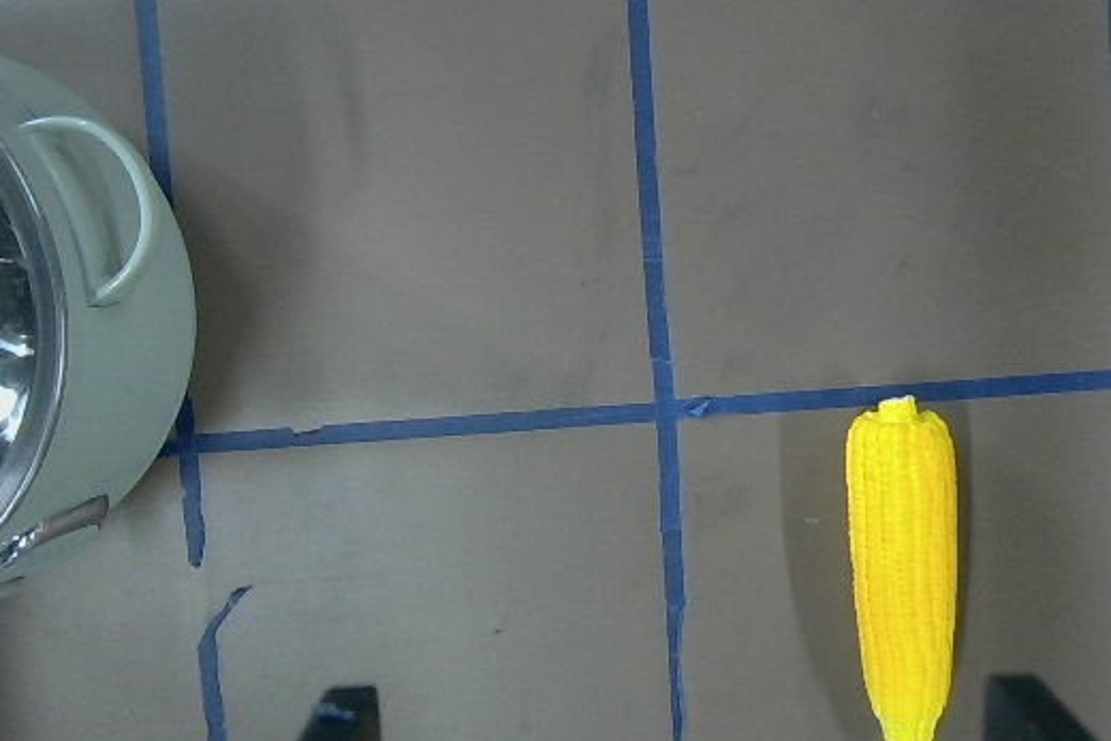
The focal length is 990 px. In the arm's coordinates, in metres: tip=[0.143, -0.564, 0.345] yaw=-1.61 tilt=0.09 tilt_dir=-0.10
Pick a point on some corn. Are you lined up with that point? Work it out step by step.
Corn: at (900, 449)
Going straight down, the gripper lands at: (630, 449)
Error right in the image ≈ 0.125 m
Error up in the image ≈ 0.002 m
Image right, in the arm's axes = (cos(yaw), sin(yaw)) = (cos(-1.61), sin(-1.61)) = (-0.039, -0.999)
Image up, in the arm's axes = (-sin(yaw), cos(yaw)) = (0.999, -0.039)
Move = error right × image right + error up × image up = 0.125 × (-0.039, -0.999) + 0.002 × (0.999, -0.039) = (-0.003, -0.125) m
New position = tip + move = (0.143, -0.564) + (-0.003, -0.125) = (0.140, -0.689) m
Distance to move = √((-0.003)² + (-0.125)²) = 0.125 m
Lined up (within 0.02 m)? 0.125 ≥ 0.02, so no
